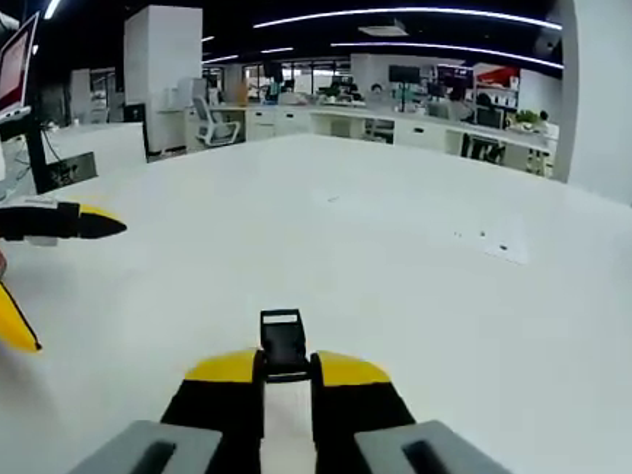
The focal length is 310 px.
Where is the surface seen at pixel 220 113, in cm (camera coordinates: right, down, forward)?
(-111.8, -147.1, 328.9)

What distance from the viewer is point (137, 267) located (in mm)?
246

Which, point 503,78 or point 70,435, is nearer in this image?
point 70,435

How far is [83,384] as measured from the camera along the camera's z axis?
0.415 ft

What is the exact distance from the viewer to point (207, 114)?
3.089 metres

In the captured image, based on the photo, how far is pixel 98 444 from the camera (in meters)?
0.096

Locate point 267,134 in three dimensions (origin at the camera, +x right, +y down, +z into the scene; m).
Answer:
(-0.472, -1.004, 2.863)

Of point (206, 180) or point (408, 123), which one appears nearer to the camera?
point (206, 180)

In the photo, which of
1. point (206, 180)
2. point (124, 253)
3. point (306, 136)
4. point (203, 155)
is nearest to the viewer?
point (124, 253)

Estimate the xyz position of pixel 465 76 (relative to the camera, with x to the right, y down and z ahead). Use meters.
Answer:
(2.398, -2.432, 3.880)

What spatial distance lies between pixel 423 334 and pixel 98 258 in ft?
0.985

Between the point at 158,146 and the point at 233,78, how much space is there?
1891mm

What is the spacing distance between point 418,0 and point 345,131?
273.9 cm

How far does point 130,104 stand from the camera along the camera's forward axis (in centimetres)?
405.7

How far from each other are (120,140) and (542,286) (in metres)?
2.156

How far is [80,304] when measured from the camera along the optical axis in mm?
190

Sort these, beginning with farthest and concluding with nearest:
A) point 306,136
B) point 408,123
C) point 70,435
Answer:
point 408,123
point 306,136
point 70,435

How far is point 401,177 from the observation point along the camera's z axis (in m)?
0.537

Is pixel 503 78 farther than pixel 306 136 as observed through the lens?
Yes

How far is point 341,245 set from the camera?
0.981ft

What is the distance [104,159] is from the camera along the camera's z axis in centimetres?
158.8

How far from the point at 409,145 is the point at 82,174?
2.296m

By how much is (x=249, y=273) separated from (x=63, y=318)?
0.537ft
